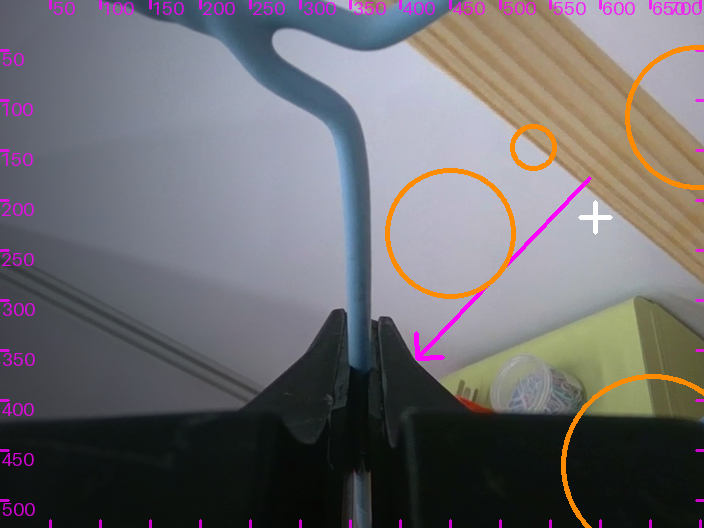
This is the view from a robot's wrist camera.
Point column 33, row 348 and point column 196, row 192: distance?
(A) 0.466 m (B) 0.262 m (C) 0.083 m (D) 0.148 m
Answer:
A
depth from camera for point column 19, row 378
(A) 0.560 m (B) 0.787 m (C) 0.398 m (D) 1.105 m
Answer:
B
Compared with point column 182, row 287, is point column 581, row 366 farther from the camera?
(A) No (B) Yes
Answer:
A
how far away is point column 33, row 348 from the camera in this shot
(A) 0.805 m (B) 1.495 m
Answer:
A
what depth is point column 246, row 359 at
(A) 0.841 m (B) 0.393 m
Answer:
A
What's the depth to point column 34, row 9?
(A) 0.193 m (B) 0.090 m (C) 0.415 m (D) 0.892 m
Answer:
C
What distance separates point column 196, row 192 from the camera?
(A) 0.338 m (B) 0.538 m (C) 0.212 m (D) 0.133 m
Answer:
B
